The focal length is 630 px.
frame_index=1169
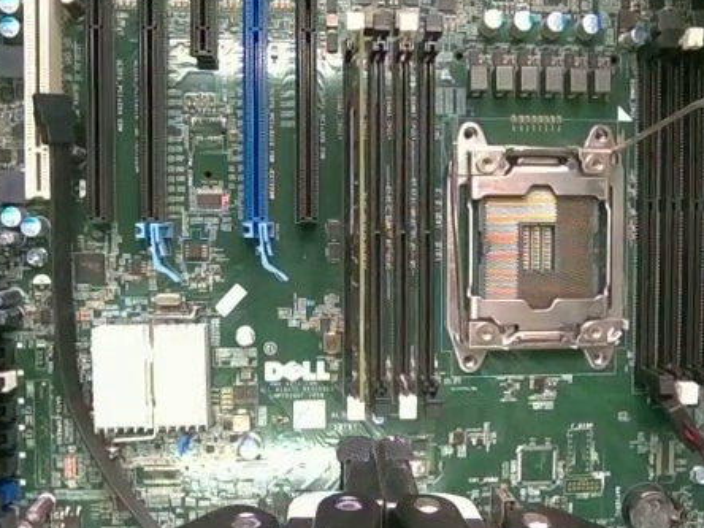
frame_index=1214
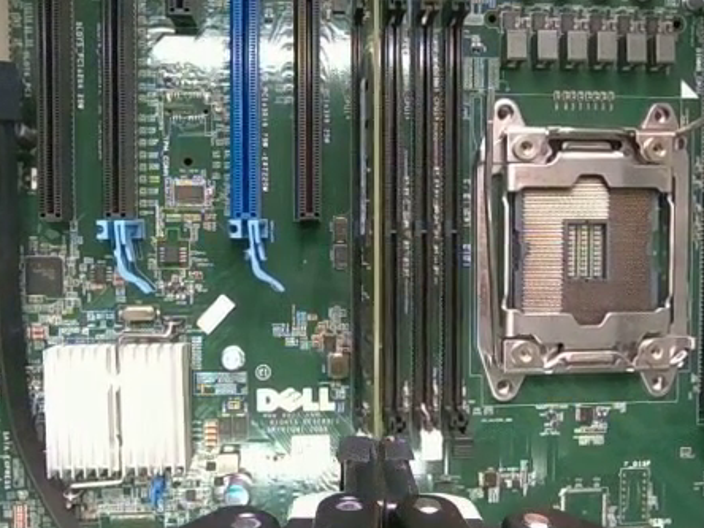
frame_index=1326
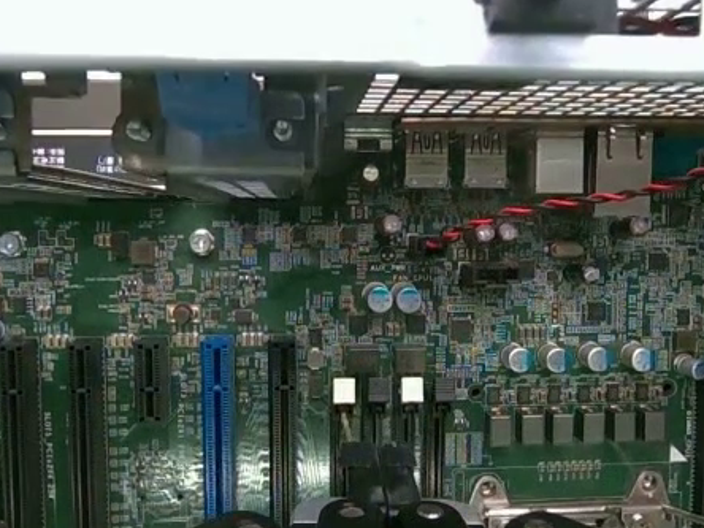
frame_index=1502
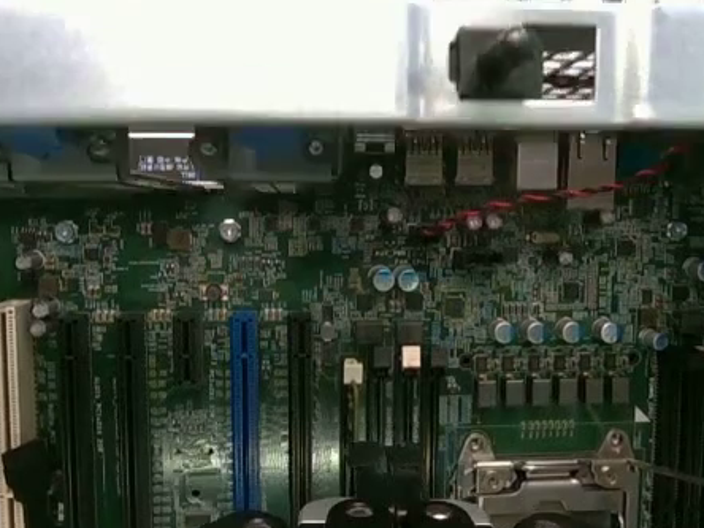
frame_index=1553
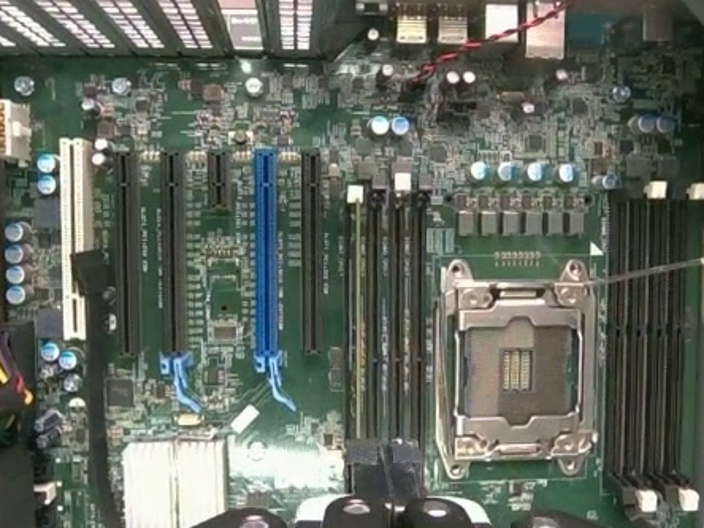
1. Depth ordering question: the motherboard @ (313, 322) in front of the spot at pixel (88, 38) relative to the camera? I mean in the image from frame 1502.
no
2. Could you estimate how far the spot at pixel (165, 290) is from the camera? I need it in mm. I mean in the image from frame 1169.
251 millimeters
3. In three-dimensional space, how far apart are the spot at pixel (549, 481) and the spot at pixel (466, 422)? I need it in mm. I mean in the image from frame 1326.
36 millimeters
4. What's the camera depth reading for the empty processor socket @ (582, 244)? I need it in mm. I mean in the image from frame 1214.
216 millimeters
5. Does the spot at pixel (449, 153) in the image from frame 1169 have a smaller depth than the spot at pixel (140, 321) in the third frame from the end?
no
